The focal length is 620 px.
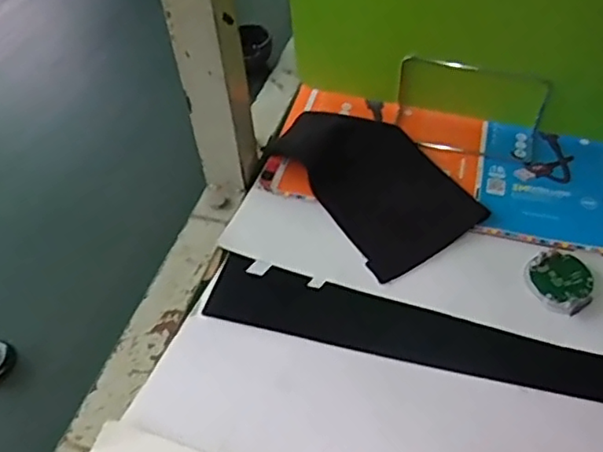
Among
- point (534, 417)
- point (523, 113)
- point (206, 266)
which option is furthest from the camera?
point (523, 113)

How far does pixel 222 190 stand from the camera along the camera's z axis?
0.599 meters

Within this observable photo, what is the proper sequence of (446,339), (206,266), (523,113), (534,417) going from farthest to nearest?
(523,113), (206,266), (446,339), (534,417)

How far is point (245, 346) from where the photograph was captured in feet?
1.601

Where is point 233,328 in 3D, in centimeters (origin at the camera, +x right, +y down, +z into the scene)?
(-5.0, 7.9, 49.8)

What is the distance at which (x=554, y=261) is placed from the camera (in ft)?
1.684

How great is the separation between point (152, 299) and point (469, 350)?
26.1 cm

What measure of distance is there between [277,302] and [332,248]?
2.80 inches

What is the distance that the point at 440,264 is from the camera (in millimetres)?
523

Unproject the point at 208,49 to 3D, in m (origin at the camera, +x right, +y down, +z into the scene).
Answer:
(-0.069, -0.137, 0.481)

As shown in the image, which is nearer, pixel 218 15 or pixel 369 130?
pixel 218 15

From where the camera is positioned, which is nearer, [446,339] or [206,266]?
[446,339]

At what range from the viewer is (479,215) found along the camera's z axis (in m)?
0.552

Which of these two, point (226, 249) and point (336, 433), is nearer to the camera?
point (336, 433)

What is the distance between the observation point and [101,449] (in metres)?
0.451

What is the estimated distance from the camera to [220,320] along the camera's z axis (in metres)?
0.503

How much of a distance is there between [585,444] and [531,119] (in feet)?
1.083

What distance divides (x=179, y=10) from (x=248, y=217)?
189 millimetres

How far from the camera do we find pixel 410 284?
0.515 meters

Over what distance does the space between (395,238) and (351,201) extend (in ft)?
0.182

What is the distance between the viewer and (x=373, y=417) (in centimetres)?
45.2

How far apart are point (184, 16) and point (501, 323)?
344 millimetres

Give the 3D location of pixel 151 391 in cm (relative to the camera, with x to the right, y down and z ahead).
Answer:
(-10.5, 11.8, 47.1)
